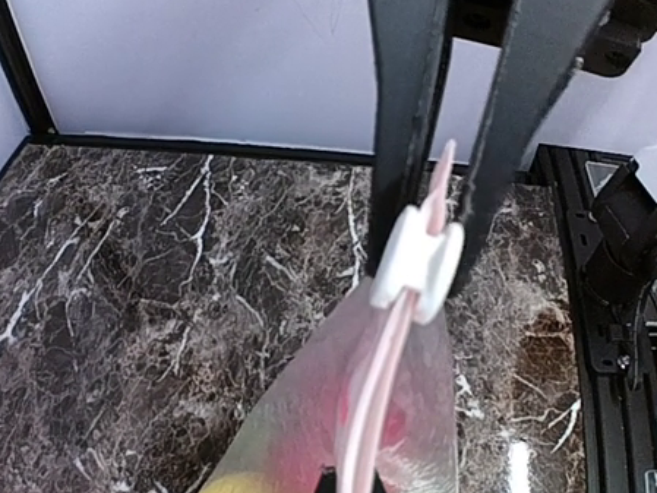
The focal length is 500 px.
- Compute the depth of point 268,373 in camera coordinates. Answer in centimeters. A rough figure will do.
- 42 centimeters
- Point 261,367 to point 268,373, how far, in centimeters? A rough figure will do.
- 1 centimeter
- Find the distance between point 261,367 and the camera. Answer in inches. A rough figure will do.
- 17 inches
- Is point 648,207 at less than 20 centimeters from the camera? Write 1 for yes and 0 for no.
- 0
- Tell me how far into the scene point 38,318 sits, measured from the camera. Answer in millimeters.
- 453 millimeters
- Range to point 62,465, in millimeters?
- 364 millimeters
